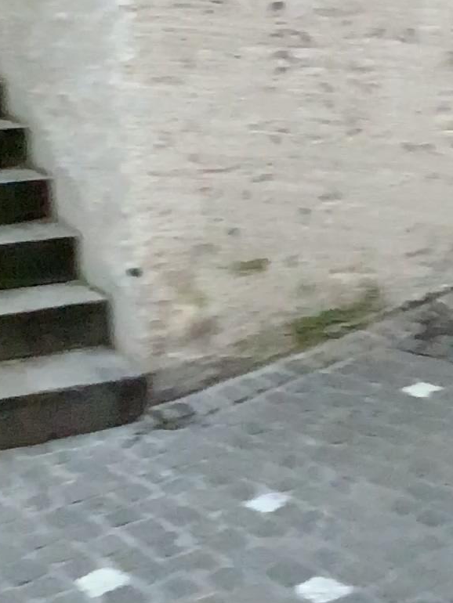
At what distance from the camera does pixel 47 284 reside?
13.9ft

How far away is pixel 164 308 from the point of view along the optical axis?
3.86 meters

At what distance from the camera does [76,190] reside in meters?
4.44

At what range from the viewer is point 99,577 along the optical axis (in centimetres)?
289

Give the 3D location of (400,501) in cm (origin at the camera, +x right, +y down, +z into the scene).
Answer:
(43, 49, 320)

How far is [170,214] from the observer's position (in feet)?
12.6

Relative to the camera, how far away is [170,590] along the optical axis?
112 inches

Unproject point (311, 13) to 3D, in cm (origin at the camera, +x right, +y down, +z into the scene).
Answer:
(29, -96, 413)

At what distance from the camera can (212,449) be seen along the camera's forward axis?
3.59m

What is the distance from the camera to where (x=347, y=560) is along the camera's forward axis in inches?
115

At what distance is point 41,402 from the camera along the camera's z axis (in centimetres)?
378
